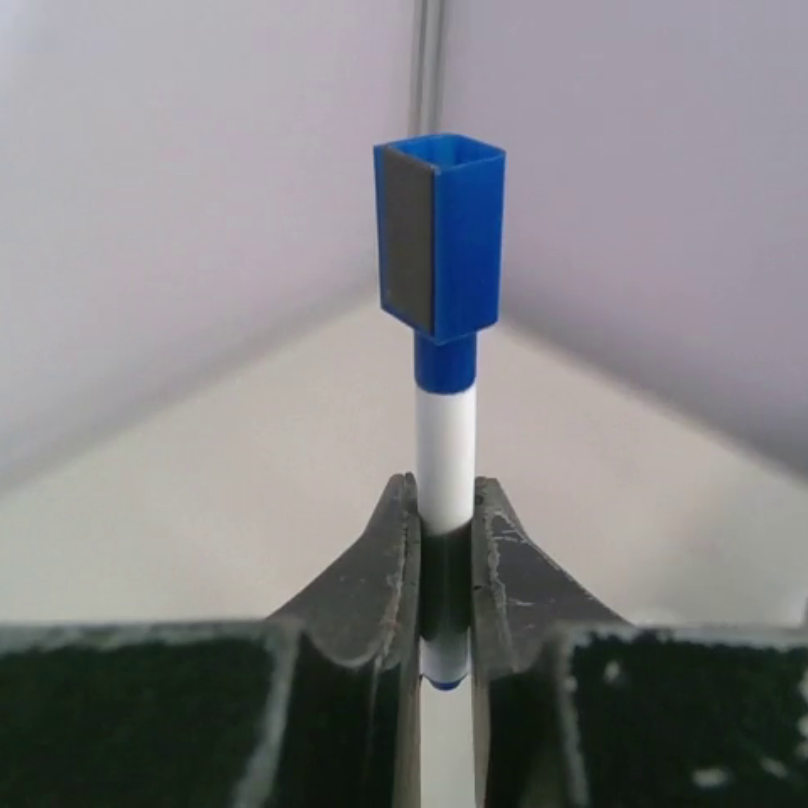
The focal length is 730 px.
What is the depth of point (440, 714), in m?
0.091
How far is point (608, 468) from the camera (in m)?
0.774
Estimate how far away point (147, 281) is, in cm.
72.3
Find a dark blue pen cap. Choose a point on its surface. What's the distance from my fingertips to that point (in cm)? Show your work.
Where the fingertips would meet: pixel (450, 493), depth: about 14.9 cm
Dark blue pen cap: pixel (436, 169), depth: about 8.1 cm
Ahead = object depth - fingertip depth = 8.1 - 14.9 = -6.8 cm
Right of the fingertips: about -0.1 cm
Down from the fingertips: about -4.4 cm
Straight-line distance = sqrt(ahead^2 + right^2 + down^2) = sqrt((-6.8)^2 + (-0.1)^2 + (-4.4)^2) = 8.1 cm
